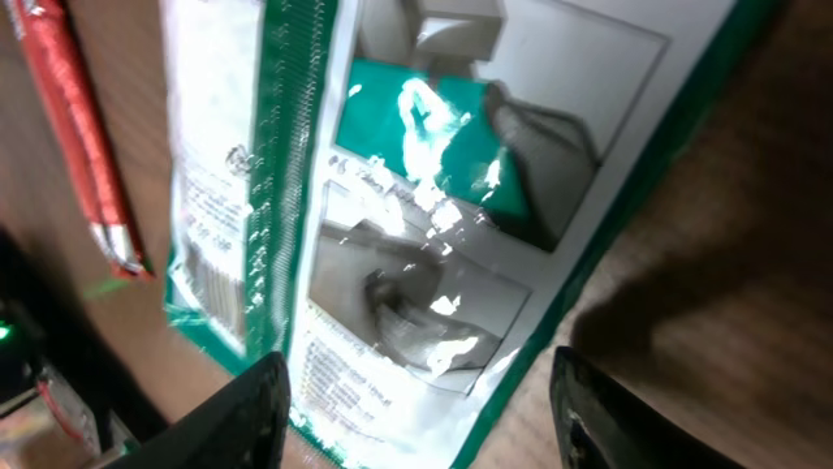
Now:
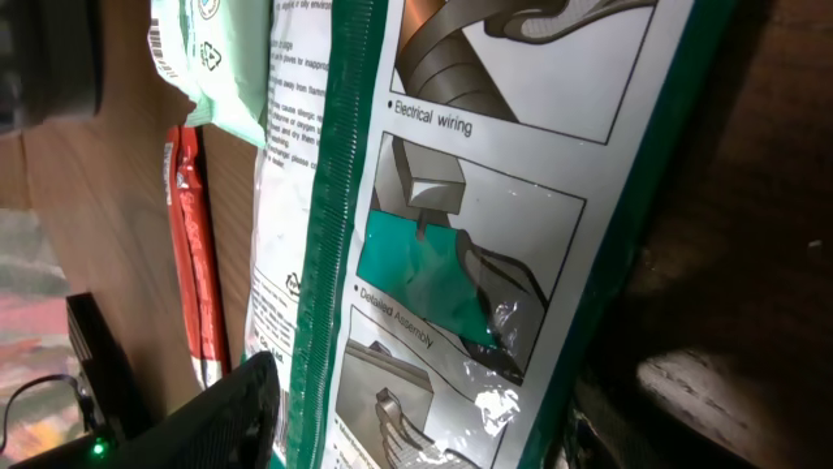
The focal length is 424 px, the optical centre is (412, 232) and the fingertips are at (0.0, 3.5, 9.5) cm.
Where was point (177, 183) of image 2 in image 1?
[29, 7]
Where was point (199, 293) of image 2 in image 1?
[86, 150]
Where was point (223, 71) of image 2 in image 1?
out of view
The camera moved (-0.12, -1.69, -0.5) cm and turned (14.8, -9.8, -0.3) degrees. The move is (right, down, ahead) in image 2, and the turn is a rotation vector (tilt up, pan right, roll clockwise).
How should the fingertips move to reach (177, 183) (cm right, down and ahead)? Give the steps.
Same point in image 1: (29, 7)
Lens distortion: small
With the camera's turn undone = (29, 7) rotated by (-14.8, 9.8, 0.3) degrees = (170, 149)
Shift in y = 149 − 183 = -34 px
Pixels from centre = 149 − 232 = -83 px
Depth = (focal length × move down − pixels from centre × move ahead) ÷ shift = (424 × (-1.69) − (-83) × (-0.5)) ÷ (-34) = (-716.56 − 41.5) ÷ (-34) = -758.06 ÷ (-34) = 22.3 cm
Right of the camera = (x − centre x) × depth ÷ focal length = (177 − 412) × 22.3 ÷ 424 = -12.4 cm
Down from the camera = (y − centre y) × depth ÷ focal length = (183 − 232) × 22.3 ÷ 424 = -2.6 cm
From the fingertips = (right, down, depth) − fingertips = (-12.4, -2.6, 22.3) − (0.0, 3.5, 9.5) = (-12.4, -6.1, 12.8) cm
If I closed now, would that point be between the fingertips? no
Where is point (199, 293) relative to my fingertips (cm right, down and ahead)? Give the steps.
Same point in image 1: (86, 150)
Lens distortion: small
With the camera's turn undone = (86, 150) rotated by (-14.8, 9.8, 0.3) degrees = (193, 262)
Shift in y = 262 − 293 = -31 px
Pixels from centre = 262 − 232 = 30 px
Depth = (focal length × move down − pixels from centre × move ahead) ÷ shift = (424 × (-1.69) − 30 × (-0.5)) ÷ (-31) = (-716.56 − (-15)) ÷ (-31) = -701.56 ÷ (-31) = 22.6 cm
Right of the camera = (x − centre x) × depth ÷ focal length = (199 − 412) × 22.6 ÷ 424 = -11.4 cm
Down from the camera = (y − centre y) × depth ÷ focal length = (293 − 232) × 22.6 ÷ 424 = 3.3 cm
From the fingertips = (right, down, depth) − fingertips = (-11.4, 3.3, 22.6) − (0.0, 3.5, 9.5) = (-11.4, -0.2, 13.1) cm
If I closed now, would that point be between the fingertips? no
